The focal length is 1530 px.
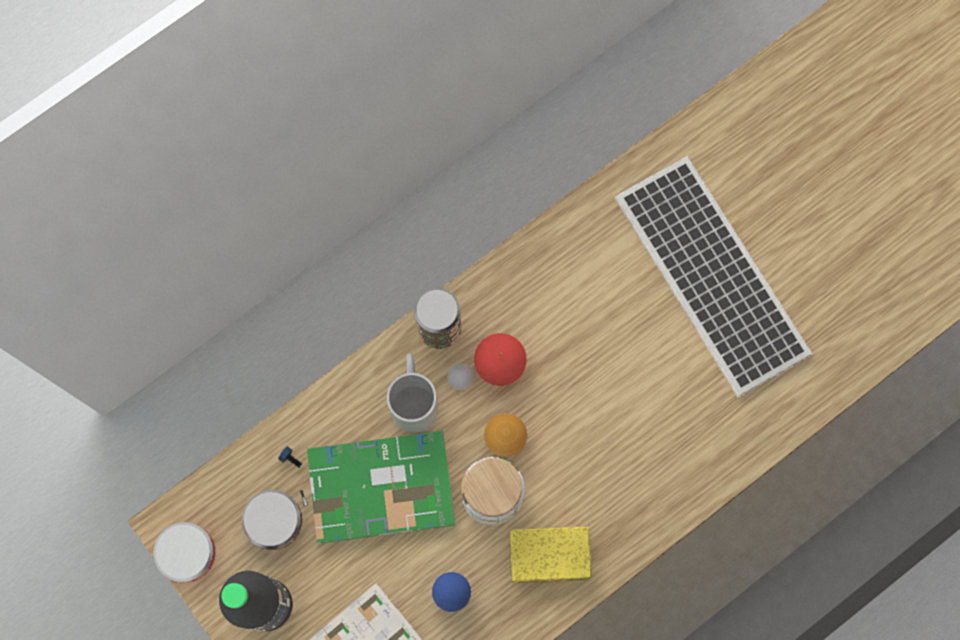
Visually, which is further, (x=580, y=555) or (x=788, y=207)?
(x=788, y=207)

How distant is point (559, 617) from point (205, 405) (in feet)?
3.453

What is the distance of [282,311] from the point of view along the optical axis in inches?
119.60

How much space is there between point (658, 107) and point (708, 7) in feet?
0.805

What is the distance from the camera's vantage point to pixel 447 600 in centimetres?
216.6

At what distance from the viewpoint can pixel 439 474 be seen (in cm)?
223.7

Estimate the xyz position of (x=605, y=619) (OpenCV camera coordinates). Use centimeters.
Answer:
(23.8, 56.8, 290.4)

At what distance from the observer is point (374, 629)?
2.200m

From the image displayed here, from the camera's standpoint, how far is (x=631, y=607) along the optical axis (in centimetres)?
290.9

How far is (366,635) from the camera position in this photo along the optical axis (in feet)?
7.212

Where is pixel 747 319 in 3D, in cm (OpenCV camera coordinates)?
(40.0, -0.1, 229.2)

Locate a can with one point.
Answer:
(184, 552)

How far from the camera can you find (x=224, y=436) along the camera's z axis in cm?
298.3

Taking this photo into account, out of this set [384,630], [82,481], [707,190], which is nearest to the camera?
[384,630]

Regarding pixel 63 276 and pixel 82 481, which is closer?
pixel 63 276

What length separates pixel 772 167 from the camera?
2363 mm

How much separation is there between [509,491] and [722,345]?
1.320ft

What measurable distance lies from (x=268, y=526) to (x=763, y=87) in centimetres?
101.5
